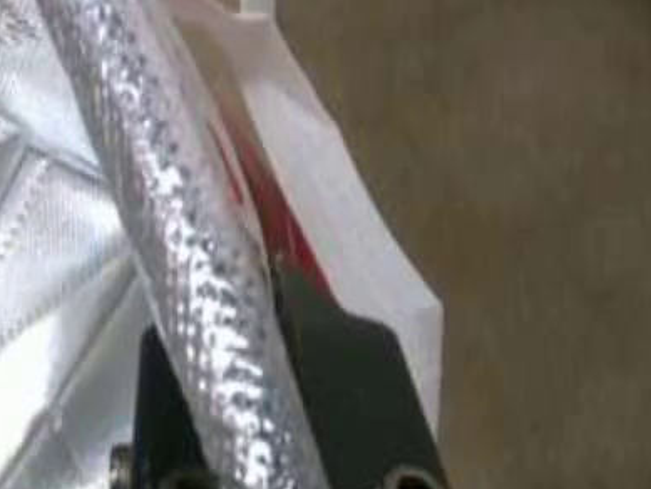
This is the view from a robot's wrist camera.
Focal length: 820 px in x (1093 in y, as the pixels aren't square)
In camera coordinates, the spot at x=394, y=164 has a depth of 1.13 meters.
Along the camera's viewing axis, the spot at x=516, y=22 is 1.26 meters out.
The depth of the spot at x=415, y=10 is 1.27 meters.
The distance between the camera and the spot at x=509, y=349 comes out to 0.99 meters.
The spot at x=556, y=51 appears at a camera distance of 1.23 meters.
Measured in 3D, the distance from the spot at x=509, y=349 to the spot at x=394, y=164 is 0.25 meters.
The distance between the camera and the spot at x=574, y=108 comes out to 1.17 meters.
